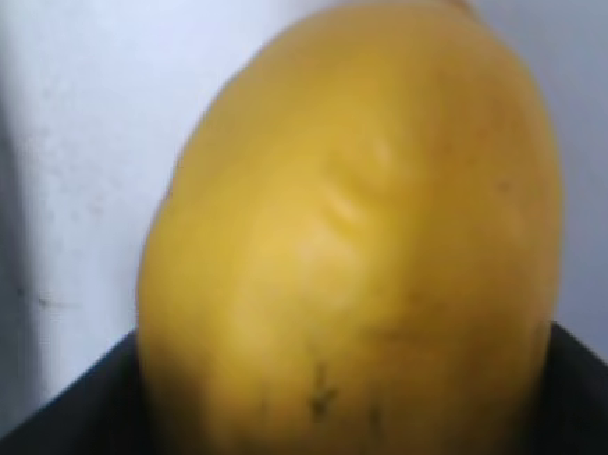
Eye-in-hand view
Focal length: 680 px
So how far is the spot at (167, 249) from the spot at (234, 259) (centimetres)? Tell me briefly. Around 1.3cm.
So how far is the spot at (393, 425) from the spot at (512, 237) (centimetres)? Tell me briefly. Around 2.7cm.
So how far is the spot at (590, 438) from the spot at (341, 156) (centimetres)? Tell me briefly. Around 5.0cm.
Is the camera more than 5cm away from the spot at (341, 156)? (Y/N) Y
